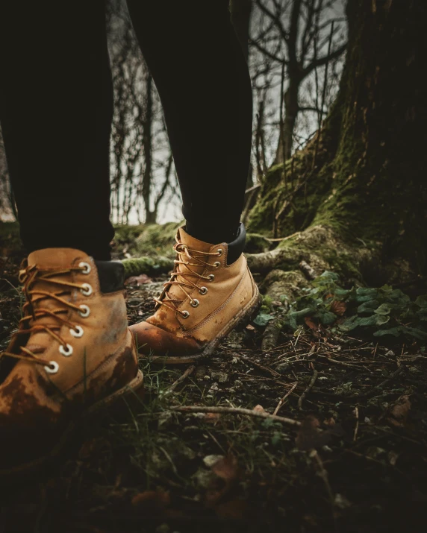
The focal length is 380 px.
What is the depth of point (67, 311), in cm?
44.6
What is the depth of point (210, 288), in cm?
61.1
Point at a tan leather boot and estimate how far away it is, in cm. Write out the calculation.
Position in the image: (199, 300)
Edges: (157, 358), (244, 229)
Span in the image = √((244 − 157)² + (358 − 229)²) = 156 px
True span ≈ 24.7 cm
Depth = focal length × true span / span in the image = 380 × 24.7 / 156 = 60.2 cm
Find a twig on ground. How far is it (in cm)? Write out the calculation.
Position in the image: (234, 411)
Edges: (171, 407), (299, 422)
Span in the image = √((299 − 171)² + (422 − 407)²) = 129 px
True span ≈ 15.8 cm
Depth = focal length × true span / span in the image = 380 × 15.8 / 129 = 46.5 cm
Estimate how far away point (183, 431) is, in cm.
44.8
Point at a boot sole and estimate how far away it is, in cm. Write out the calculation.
Position in the image: (222, 334)
Edges: (159, 364), (261, 303)
Span in the image = √((261 − 159)² + (364 − 303)²) = 119 px
True span ≈ 20.1 cm
Depth = focal length × true span / span in the image = 380 × 20.1 / 119 = 64.2 cm
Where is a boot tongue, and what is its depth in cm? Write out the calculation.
Position in the image: (39, 285)
Edges: (37, 351), (59, 248)
Span in the image = √((59 − 37)² + (351 − 248)²) = 105 px
True span ≈ 12.1 cm
Depth = focal length × true span / span in the image = 380 × 12.1 / 105 = 43.8 cm
